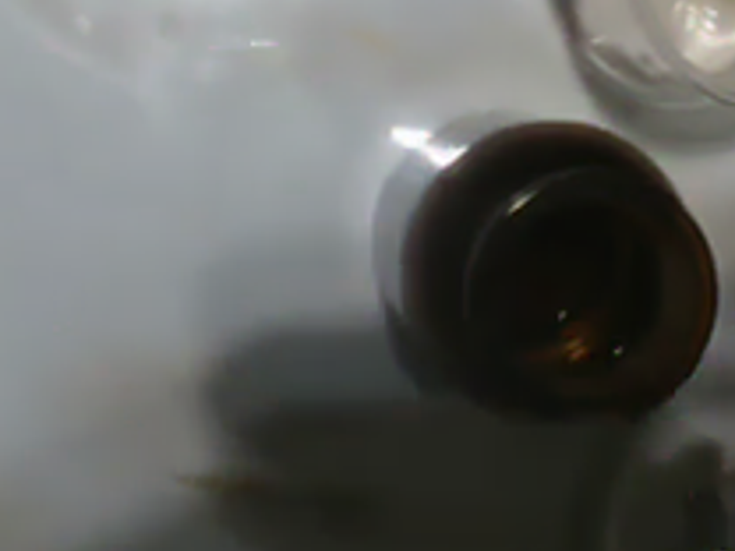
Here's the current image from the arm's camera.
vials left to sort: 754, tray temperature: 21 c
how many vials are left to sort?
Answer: there are 754 vials left to sort.
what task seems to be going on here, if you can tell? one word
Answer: unclear
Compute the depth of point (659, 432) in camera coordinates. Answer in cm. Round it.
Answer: 37
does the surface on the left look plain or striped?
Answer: plain
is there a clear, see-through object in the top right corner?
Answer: yes, there's a clear, see-through object in the top right corner.
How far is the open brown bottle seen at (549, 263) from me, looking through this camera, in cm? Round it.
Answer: 27
